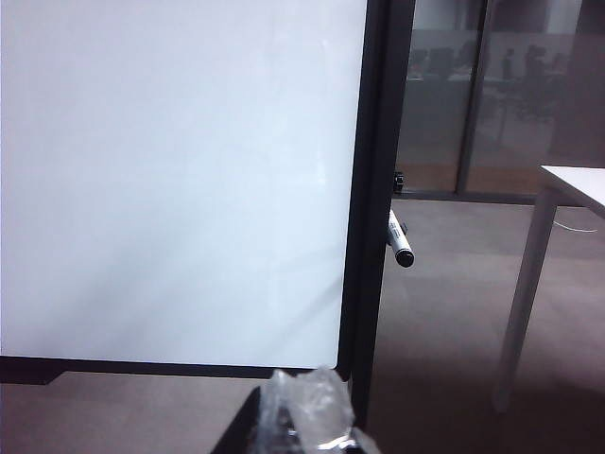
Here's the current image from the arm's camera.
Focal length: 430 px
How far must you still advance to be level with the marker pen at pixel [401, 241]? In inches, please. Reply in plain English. Projected onto the approach axis, the distance from the fingertips to the marker pen at pixel [401, 241] comes to 10.5 inches.
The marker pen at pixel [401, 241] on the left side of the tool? No
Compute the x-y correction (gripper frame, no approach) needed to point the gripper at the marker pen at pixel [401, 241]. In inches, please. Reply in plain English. The sideways and vertical offset from the gripper's axis to the marker pen at pixel [401, 241] is 3.5 inches right and 5.4 inches down.
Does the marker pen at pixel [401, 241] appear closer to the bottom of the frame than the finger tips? No.
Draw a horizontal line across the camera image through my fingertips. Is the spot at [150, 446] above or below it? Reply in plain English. In the camera image, the spot at [150, 446] is below the fingertips.
